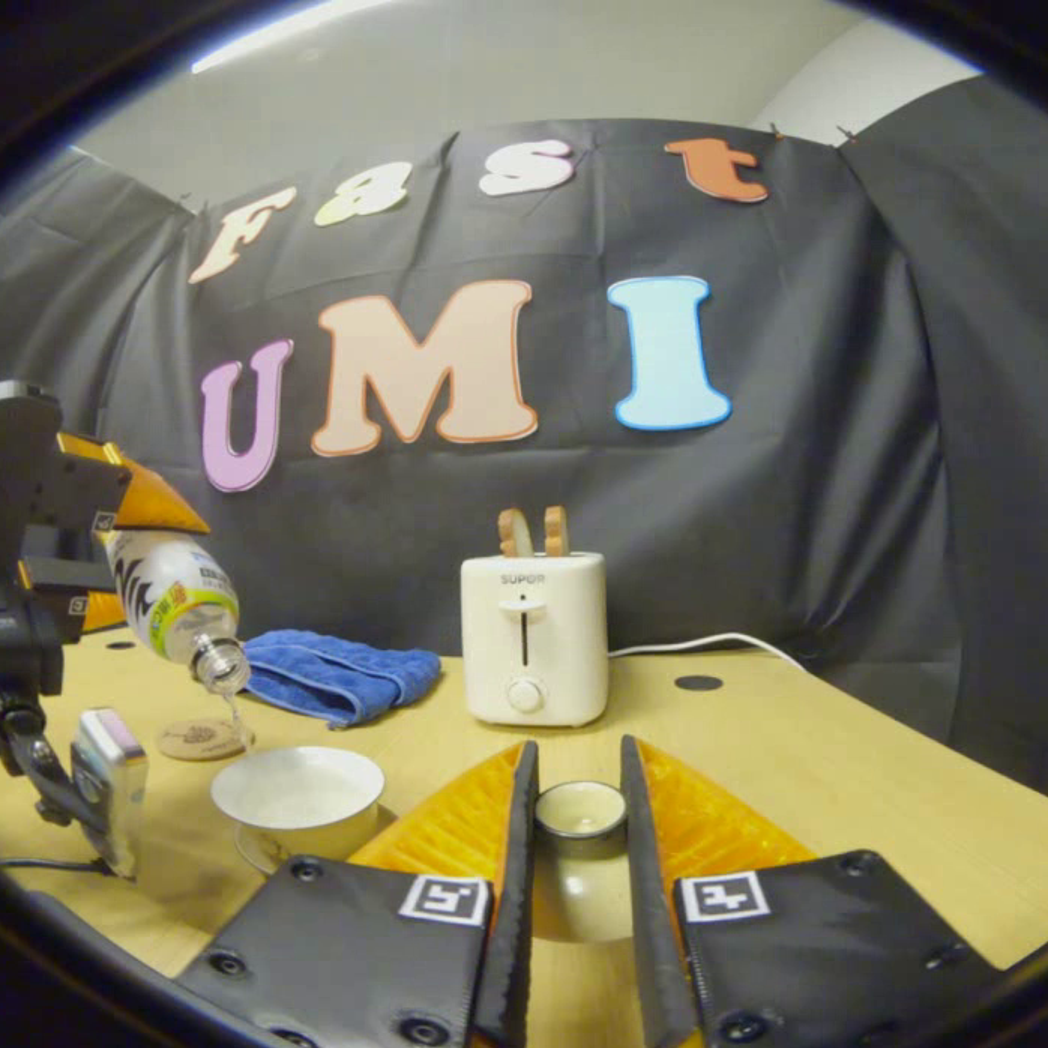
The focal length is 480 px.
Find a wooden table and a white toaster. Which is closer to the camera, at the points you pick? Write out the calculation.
Wooden table: at (823, 766), depth ≈ 30.3 cm
White toaster: at (532, 637), depth ≈ 42.5 cm
Compare the depths: 30.3 < 42.5
Closer: wooden table
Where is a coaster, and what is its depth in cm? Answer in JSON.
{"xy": [200, 737], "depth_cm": 30.3}
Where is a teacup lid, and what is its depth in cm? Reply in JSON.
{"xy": [580, 864], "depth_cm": 10.6}
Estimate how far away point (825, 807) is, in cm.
24.3
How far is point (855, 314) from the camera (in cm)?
64.5
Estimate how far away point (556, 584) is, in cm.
42.6
